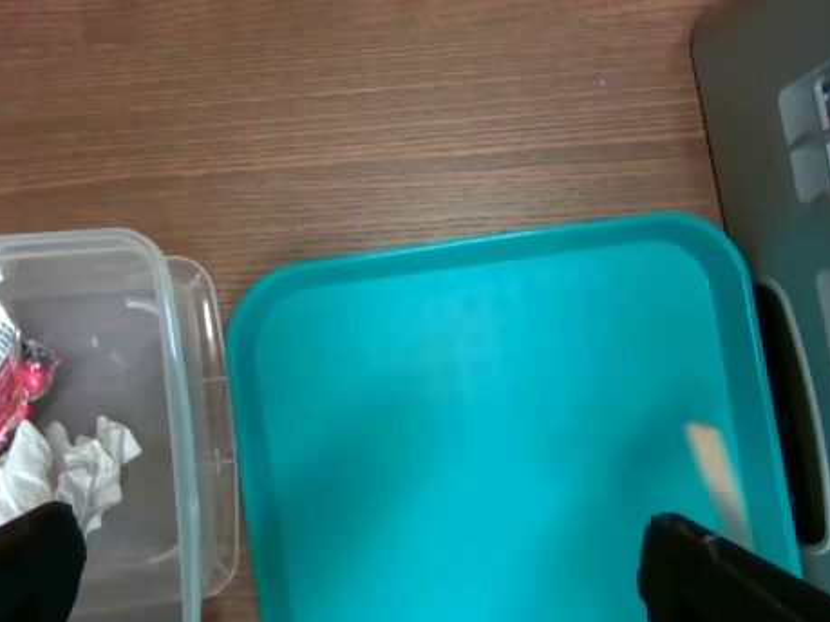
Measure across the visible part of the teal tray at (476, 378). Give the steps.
Physical size ≈ 30.4 cm
Edge pixels: (242, 486), (771, 415)
Size in pixels = √((771 - 242)² + (486 - 415)²) = 534 px
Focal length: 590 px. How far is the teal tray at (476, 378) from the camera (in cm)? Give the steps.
Depth = focal length · physical size / size in pixels = 590 · 30.4 / 534 = 33.6 cm
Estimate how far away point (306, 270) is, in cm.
32.9
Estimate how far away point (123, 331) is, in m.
0.33
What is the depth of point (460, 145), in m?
0.35
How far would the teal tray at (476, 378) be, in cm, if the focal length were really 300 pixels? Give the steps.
Depth = focal length · physical size / size in pixels = 300 · 30.4 / 534 = 17.1 cm
